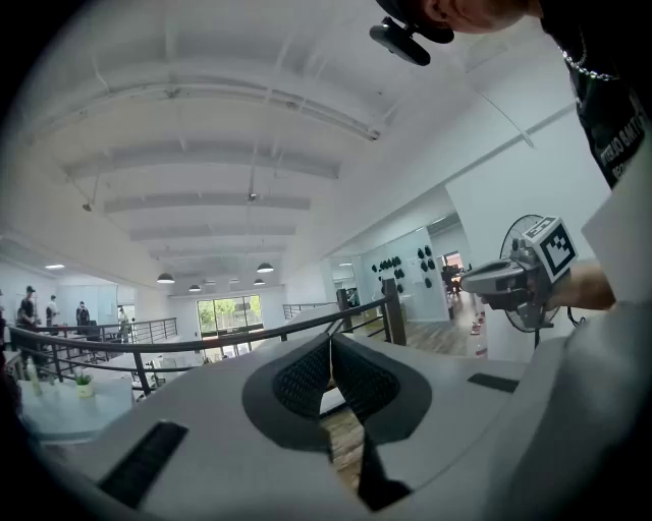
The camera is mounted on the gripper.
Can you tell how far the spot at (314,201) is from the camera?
Somewhere near 4.00 m.
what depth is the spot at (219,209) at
Close to 3.36 m.
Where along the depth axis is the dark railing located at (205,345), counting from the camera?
It's about 0.97 m away.
